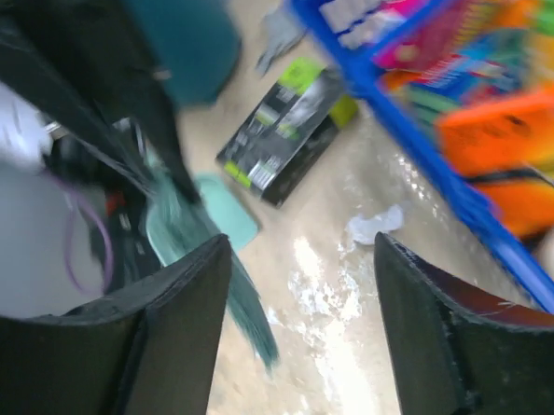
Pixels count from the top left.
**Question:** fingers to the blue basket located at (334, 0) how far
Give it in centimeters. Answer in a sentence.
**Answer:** Right now, the blue basket is 27.6cm from the gripper tips.

